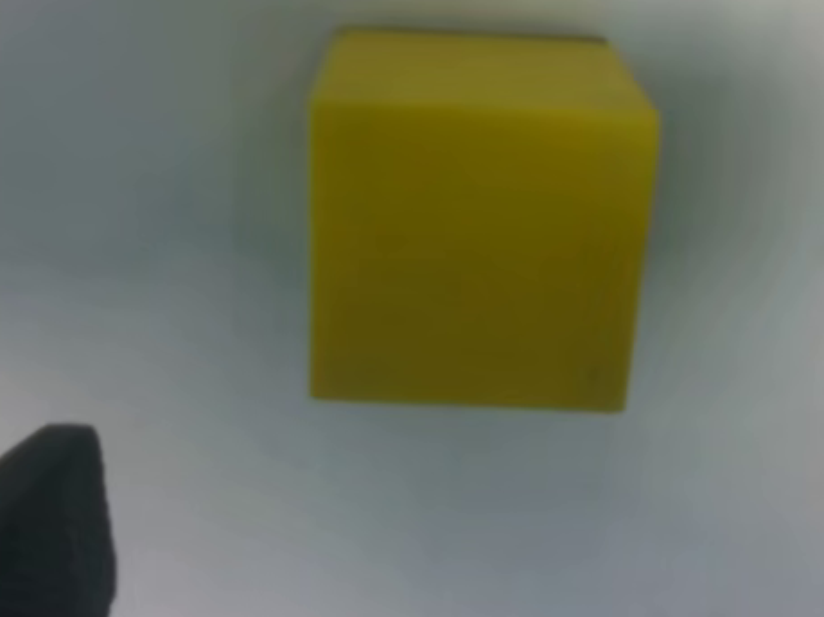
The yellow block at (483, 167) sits 1.4 inches from the gripper's fingertips.
